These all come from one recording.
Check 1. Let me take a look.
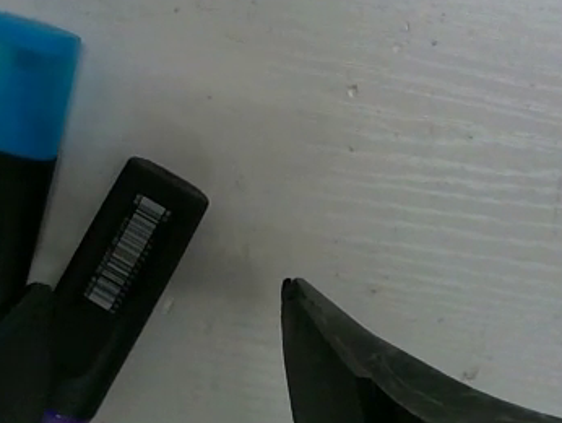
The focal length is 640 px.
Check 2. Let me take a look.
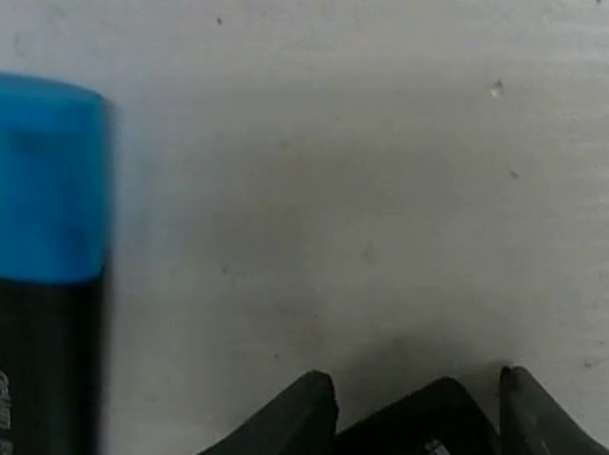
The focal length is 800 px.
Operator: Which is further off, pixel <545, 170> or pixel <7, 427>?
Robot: pixel <7, 427>
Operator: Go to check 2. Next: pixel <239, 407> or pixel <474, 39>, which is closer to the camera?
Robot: pixel <474, 39>
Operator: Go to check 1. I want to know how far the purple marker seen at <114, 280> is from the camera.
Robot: 16.2cm
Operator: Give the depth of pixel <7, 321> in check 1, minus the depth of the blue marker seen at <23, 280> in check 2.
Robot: -3.6cm
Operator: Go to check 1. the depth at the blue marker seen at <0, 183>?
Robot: 15.4cm
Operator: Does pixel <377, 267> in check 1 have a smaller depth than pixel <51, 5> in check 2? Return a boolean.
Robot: false
